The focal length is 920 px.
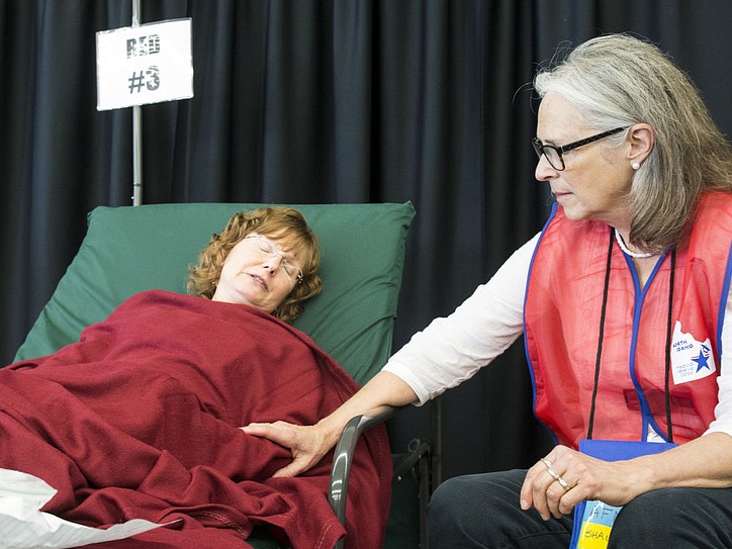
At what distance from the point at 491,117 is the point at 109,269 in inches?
47.1

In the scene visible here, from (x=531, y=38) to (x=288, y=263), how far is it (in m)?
1.20

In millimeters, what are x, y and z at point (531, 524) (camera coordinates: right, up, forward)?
(231, -351, 1311)

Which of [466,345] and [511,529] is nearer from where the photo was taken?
[511,529]

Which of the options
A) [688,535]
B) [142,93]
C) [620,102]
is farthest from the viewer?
[142,93]

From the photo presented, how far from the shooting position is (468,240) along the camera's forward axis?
267cm

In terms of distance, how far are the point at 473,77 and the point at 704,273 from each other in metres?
1.51

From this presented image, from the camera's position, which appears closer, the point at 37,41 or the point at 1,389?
the point at 1,389

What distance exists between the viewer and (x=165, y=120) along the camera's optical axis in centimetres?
283

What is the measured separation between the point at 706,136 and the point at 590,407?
0.43 meters

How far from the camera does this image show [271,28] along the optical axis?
276 cm

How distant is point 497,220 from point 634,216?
4.24 feet

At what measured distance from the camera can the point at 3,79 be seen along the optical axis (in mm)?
2903

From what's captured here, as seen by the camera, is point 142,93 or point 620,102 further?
point 142,93

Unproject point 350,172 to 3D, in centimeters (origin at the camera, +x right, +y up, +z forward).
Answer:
(-5, 29, 268)

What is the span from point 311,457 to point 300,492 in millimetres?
159

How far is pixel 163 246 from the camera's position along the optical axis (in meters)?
2.15

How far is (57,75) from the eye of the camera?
2.84 m

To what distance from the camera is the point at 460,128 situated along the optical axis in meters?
2.71

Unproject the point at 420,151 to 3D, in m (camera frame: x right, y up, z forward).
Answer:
(0.15, 0.36, 2.71)

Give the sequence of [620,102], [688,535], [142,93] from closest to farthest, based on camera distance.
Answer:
[688,535] < [620,102] < [142,93]

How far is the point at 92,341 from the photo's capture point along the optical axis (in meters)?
1.68

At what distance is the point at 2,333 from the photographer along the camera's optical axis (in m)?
2.87
